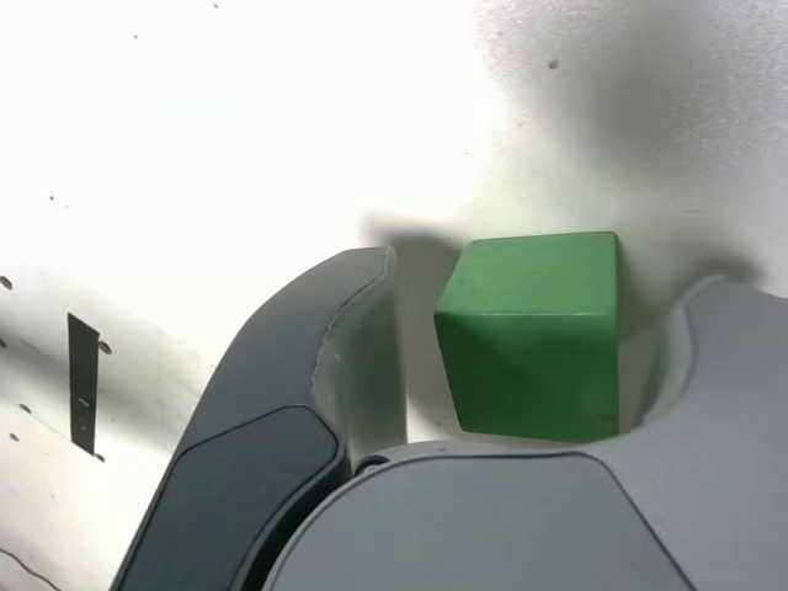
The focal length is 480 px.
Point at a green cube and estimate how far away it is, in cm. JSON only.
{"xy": [526, 307], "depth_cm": 10.9}
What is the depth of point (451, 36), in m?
0.12
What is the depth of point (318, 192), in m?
0.15
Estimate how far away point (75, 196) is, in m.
0.20
